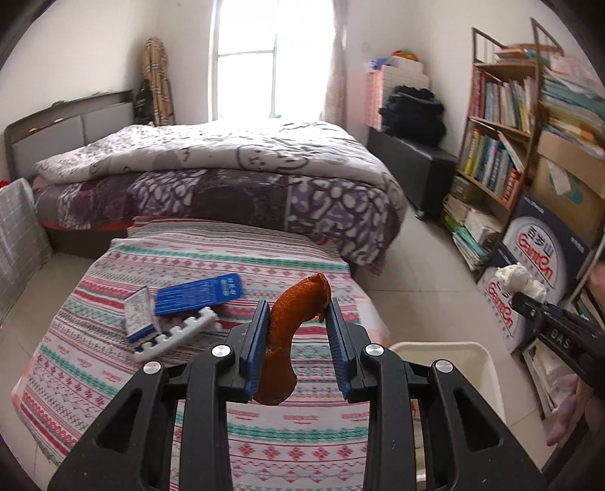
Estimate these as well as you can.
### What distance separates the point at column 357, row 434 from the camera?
20.9 centimeters

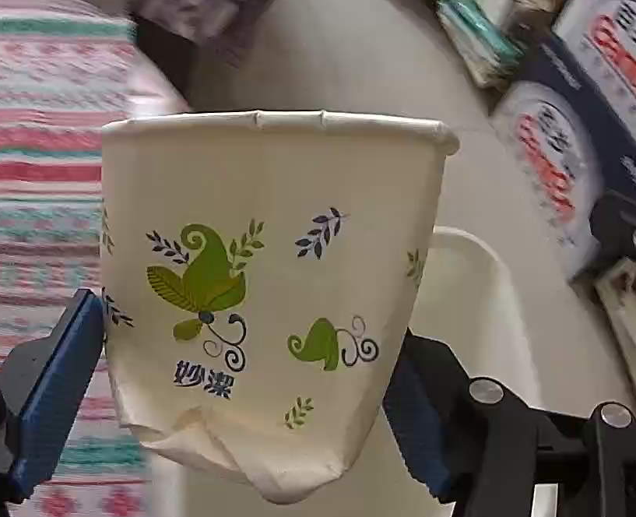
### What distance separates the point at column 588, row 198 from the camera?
68.7 centimeters

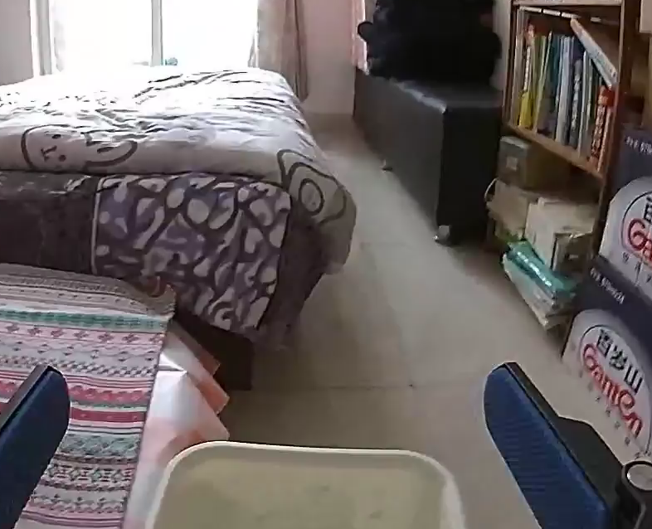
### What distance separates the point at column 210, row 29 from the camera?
248.5 centimeters

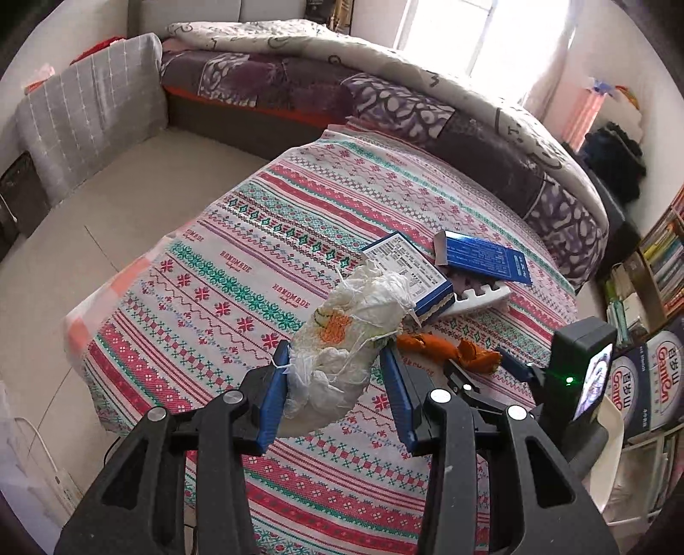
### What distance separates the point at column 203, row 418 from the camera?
6.3 centimeters

